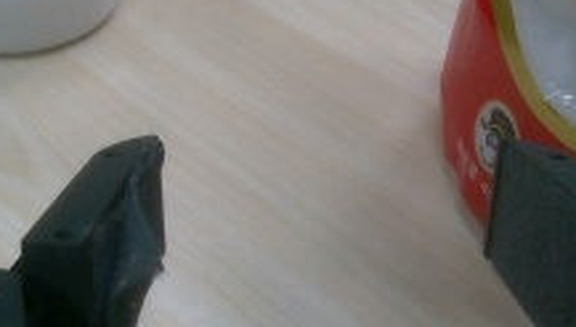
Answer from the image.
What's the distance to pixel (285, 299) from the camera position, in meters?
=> 0.166m from the camera.
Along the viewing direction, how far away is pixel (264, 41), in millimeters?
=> I'd estimate 244mm.
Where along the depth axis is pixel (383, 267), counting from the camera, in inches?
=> Somewhere near 6.9in.
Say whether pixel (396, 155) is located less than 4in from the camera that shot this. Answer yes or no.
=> No.
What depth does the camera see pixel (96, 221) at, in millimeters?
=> Looks like 71mm.
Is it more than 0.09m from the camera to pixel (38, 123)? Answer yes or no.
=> Yes.
